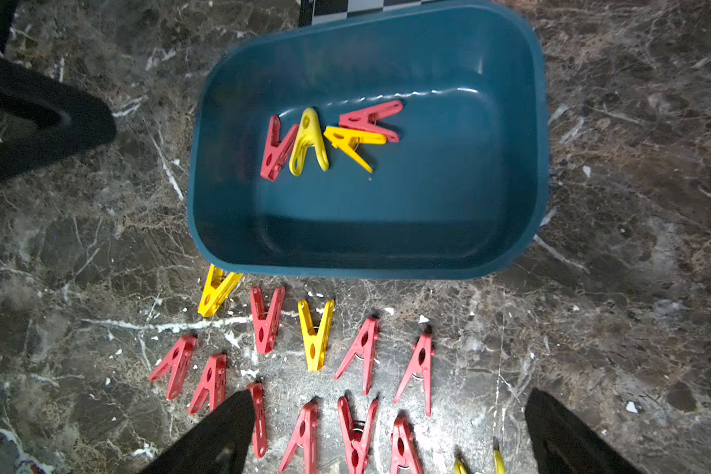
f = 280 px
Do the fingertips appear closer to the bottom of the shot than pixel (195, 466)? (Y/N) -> N.
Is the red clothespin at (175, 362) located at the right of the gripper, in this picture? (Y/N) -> N.
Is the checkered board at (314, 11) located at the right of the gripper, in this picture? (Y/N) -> N.
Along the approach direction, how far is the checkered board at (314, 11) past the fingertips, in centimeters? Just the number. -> 24.1
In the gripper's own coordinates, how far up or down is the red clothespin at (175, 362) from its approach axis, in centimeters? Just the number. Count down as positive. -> 12.0
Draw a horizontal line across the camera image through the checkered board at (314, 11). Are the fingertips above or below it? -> Below.
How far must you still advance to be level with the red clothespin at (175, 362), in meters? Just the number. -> 0.122
